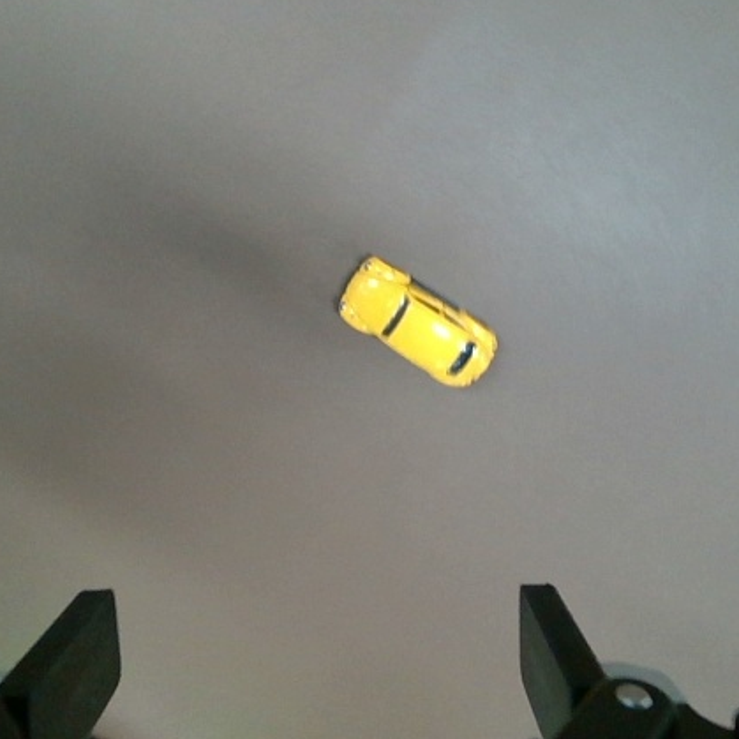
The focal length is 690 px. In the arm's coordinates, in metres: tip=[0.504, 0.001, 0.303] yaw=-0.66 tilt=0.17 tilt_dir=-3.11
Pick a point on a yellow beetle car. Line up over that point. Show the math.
Yellow beetle car: at (383, 304)
Spot straight below the gripper: (400, 344)
Offset right in the image: about -0.010 m
Offset up in the image: about 0.025 m
Image right, in the arm's axes = (cos(yaw), sin(yaw)) = (cos(-0.66), sin(-0.66)) = (0.790, -0.613)
Image up, in the arm's axes = (-sin(yaw), cos(yaw)) = (0.613, 0.790)
Move = offset right * image right + offset up * image up = -0.010 * (0.790, -0.613) + 0.025 * (0.613, 0.790) = (0.007, 0.026) m
Goal = tip + move = (0.504, 0.001) + (0.007, 0.026) = (0.511, 0.027) m
Distance to move = sqrt(0.007^2 + 0.026^2) = 0.027 m
Lined up to begin with (within 0.02 m)? 0.027 >= 0.02, so no
